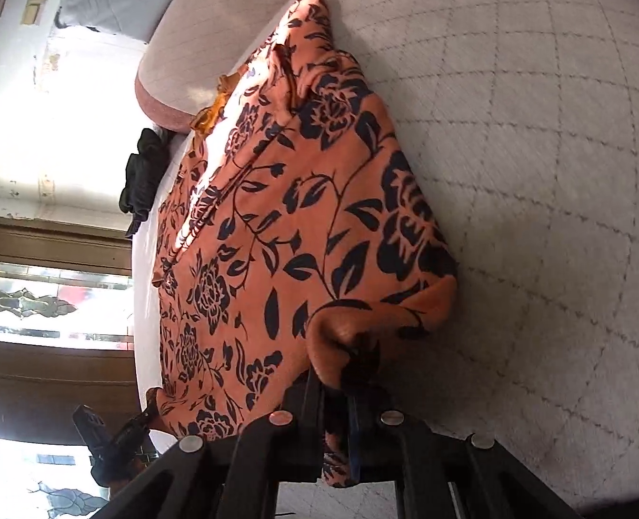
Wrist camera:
(1) How far off is the surface at (311, 167) from whoever took this picture, in cm?
Solution: 19.4 cm.
(2) Checking: how far is the surface at (196, 64) from my camera right now, in cm?
Solution: 49.3 cm.
(3) How far off is the surface at (134, 168) from whoever took this picture, in cm?
Solution: 66.6 cm.
(4) From this vantage point, how far off is the surface at (274, 141), in cm?
Solution: 23.0 cm.
